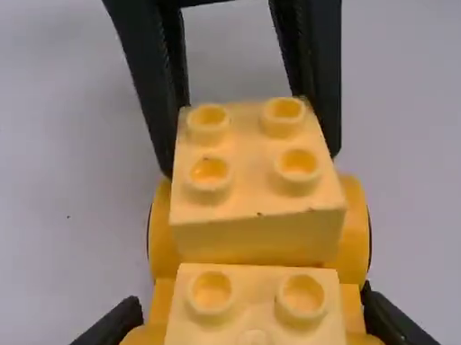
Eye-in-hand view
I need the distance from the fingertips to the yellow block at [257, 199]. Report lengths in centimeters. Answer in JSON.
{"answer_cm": 3.9}
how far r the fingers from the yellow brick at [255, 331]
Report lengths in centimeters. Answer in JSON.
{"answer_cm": 3.4}
